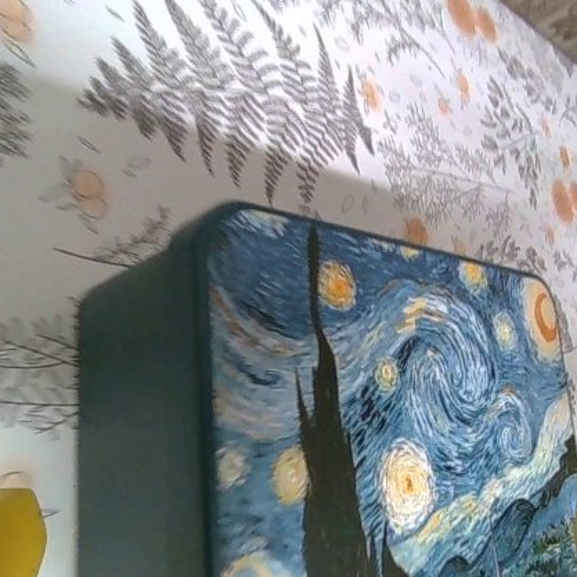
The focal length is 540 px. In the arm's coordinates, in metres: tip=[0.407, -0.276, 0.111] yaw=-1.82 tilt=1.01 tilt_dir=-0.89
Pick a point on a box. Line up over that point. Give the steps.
Box: at (327, 435)
Spot straight below the gripper: (248, 506)
Gap right in the image ≈ 0.022 m
Gap up in the image ≈ 0.015 m
Image right, in the arm's axes = (cos(yaw), sin(yaw)) = (cos(-1.82), sin(-1.82)) = (-0.247, -0.969)
Image up, in the arm's axes = (-sin(yaw), cos(yaw)) = (0.969, -0.247)
Move = gap right × image right + gap up × image up = 0.022 × (-0.247, -0.969) + 0.015 × (0.969, -0.247) = (0.009, -0.025) m
New position = tip + move = (0.407, -0.276) + (0.009, -0.025) = (0.416, -0.301) m
Length of the move = √(0.009² + (-0.025)²) = 0.027 m
Lined up to begin with (within 0.02 m)? 0.027 ≥ 0.02, so no
